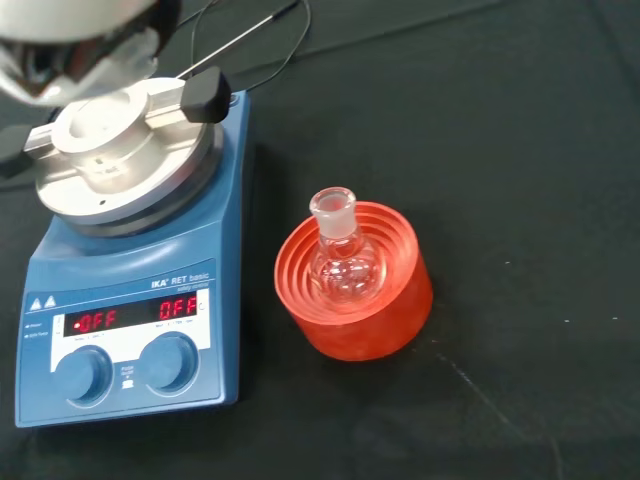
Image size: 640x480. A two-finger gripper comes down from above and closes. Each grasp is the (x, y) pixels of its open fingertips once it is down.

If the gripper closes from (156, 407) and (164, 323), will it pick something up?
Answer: Yes

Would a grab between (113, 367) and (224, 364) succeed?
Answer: Yes

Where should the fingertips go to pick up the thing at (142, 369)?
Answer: [[151, 406], [183, 322]]

